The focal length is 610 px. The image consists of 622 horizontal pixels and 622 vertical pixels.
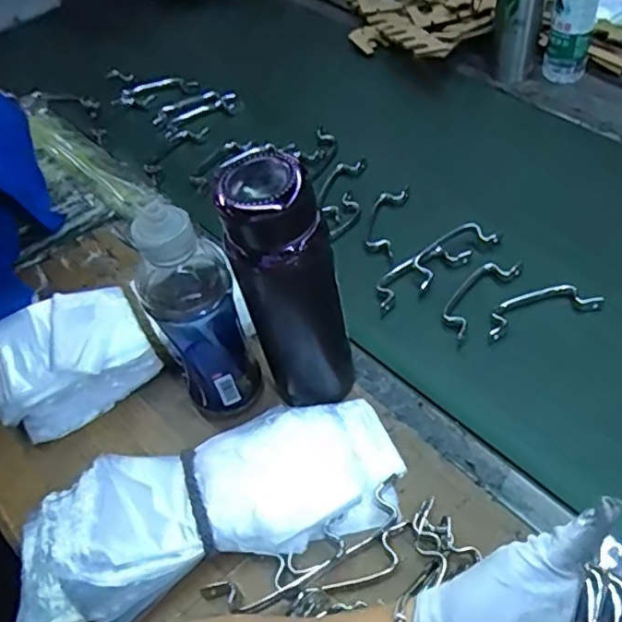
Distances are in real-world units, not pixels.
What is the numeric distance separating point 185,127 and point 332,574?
2.250 ft

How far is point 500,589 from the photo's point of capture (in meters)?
0.31

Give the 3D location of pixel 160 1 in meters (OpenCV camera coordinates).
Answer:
(-0.290, -0.606, 1.323)

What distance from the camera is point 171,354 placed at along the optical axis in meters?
0.62

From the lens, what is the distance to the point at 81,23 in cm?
125.3

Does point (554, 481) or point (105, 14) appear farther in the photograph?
point (105, 14)

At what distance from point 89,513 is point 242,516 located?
115 millimetres

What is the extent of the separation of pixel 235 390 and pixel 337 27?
2.589 ft

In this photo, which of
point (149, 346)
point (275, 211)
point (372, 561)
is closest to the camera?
point (275, 211)

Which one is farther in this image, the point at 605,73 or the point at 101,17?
the point at 101,17

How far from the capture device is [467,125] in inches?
35.59

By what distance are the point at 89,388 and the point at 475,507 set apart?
37.3 centimetres

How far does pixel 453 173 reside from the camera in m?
0.88

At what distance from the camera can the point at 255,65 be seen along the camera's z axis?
3.519 ft

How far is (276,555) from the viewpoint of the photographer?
0.47m

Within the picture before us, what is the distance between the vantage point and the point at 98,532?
0.47 metres

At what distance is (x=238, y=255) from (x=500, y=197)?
56.1cm

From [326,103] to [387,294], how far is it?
1.349ft

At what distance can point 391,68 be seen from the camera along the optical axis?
100.7cm

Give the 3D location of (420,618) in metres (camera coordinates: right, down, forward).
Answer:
(0.062, 0.174, 0.323)

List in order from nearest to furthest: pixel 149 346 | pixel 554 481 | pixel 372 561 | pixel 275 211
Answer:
pixel 275 211 < pixel 372 561 < pixel 149 346 < pixel 554 481

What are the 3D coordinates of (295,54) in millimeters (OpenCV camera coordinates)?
(-19, -415, 1058)
